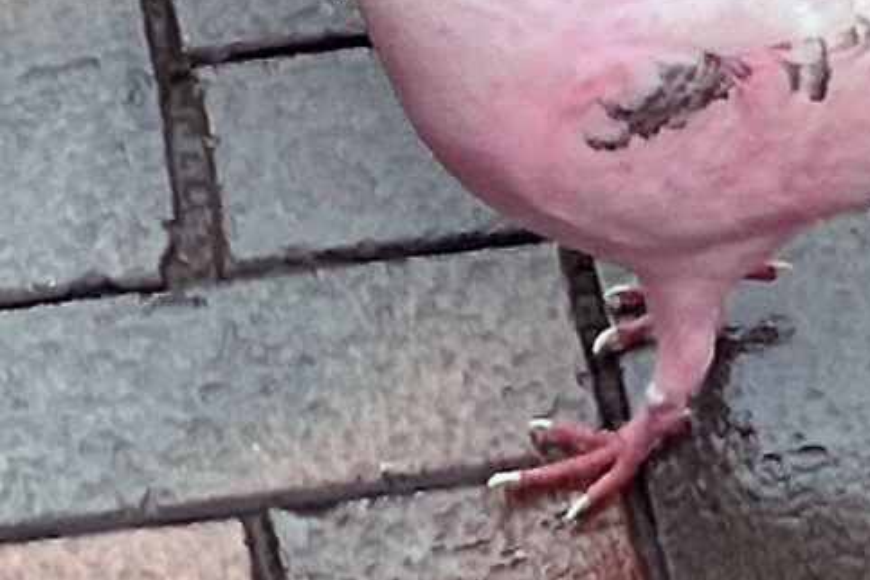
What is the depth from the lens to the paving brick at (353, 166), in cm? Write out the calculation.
Opposite edges: (233, 254), (502, 221)
True size parallel to the image plane ≈ 22.8 cm
Apparent size = √((502 - 233)² + (254 - 221)²) = 271 px
Focal length ≈ 2680 px
Depth = focal length · true size / apparent size = 2680 · 22.8 / 271 = 225.5 cm
